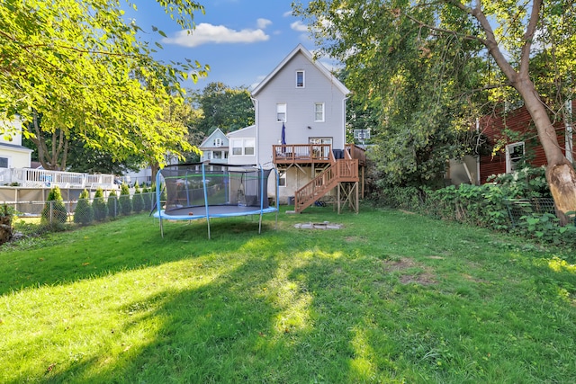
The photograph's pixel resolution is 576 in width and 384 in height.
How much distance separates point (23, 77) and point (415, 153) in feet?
42.1

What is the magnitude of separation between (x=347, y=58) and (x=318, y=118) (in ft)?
27.7

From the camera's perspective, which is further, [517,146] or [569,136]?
[517,146]

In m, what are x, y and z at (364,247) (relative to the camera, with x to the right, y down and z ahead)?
(1.76, 1.29, 5.91)

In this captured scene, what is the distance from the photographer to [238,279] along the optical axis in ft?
13.8

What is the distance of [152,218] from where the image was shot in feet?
36.9

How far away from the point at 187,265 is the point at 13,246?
6.09m

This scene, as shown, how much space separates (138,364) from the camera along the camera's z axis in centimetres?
224

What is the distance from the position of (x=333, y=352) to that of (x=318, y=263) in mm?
2566

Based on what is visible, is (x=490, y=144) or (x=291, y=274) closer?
(x=291, y=274)

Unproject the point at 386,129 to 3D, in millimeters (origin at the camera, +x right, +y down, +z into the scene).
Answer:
(5371, -3434, 13914)

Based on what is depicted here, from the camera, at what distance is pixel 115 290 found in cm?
384

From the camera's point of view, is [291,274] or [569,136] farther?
[569,136]

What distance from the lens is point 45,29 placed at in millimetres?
3270

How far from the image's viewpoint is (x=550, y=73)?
8000 mm

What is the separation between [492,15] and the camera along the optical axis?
8750mm

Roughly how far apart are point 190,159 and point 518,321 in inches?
1453

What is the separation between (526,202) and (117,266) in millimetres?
10245

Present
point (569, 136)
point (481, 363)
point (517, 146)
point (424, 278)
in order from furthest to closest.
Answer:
1. point (517, 146)
2. point (569, 136)
3. point (424, 278)
4. point (481, 363)

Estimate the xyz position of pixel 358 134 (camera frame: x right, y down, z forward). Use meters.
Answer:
(6.12, -4.99, 22.11)

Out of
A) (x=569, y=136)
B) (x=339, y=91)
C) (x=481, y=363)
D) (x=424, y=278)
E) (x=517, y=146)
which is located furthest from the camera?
(x=339, y=91)

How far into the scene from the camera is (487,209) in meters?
7.84

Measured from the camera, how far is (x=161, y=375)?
212cm
